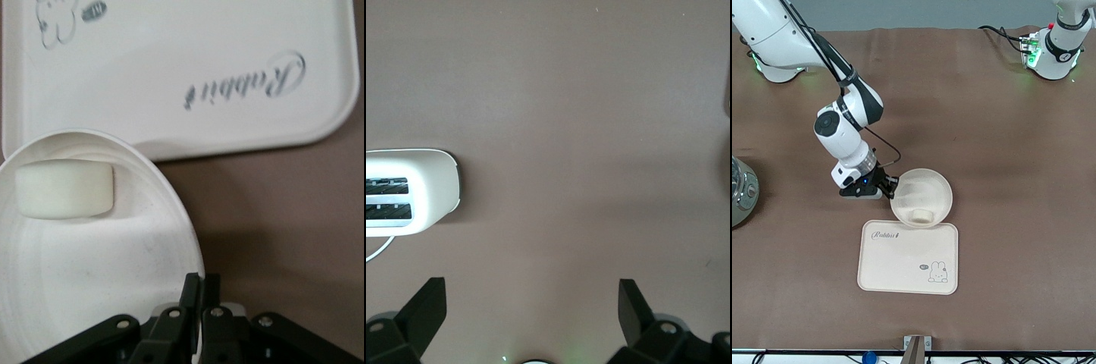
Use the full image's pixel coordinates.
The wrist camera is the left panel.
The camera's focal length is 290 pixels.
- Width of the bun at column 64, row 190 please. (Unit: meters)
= 0.037
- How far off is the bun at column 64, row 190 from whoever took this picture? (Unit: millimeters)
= 178
